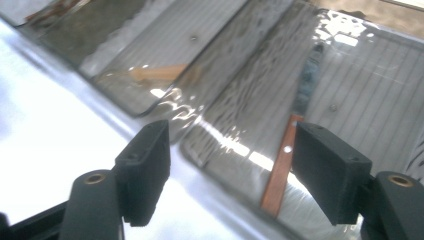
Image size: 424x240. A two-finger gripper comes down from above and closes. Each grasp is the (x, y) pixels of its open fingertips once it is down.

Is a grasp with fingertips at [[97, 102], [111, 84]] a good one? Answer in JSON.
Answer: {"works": true}

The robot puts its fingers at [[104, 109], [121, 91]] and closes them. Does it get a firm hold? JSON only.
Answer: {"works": true}

